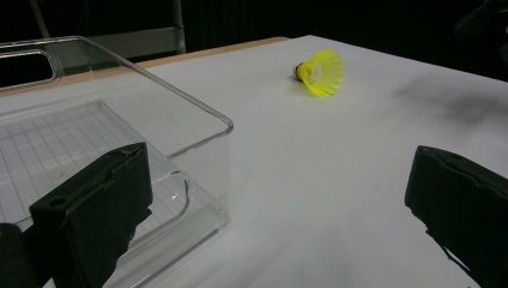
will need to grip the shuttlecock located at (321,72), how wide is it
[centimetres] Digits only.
6.3
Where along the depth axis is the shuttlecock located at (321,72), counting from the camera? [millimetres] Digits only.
383
